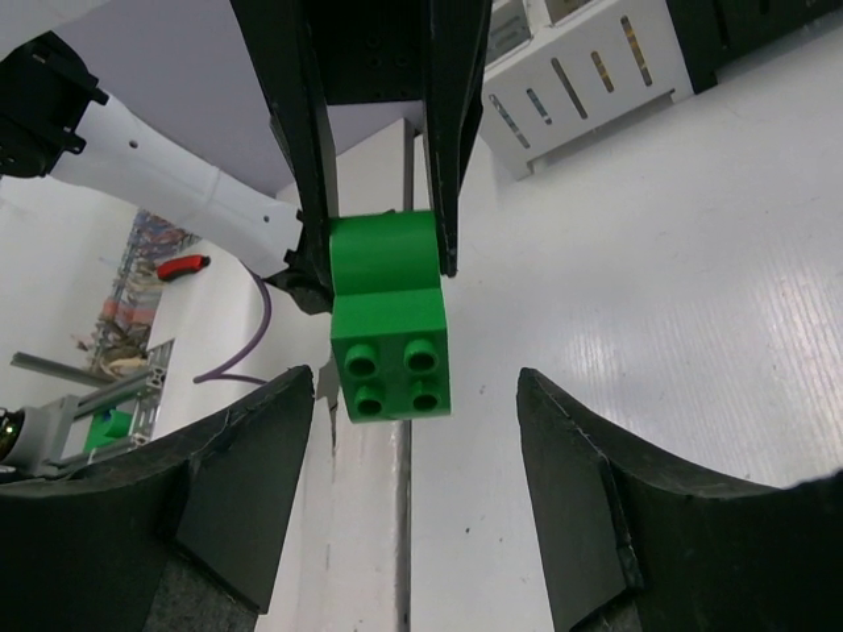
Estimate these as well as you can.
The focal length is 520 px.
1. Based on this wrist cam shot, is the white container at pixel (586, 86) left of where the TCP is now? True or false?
False.
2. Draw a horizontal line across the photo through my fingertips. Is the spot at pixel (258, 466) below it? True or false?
True.
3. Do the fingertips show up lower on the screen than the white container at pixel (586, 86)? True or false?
True.
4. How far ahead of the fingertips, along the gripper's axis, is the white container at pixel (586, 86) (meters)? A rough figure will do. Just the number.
0.38
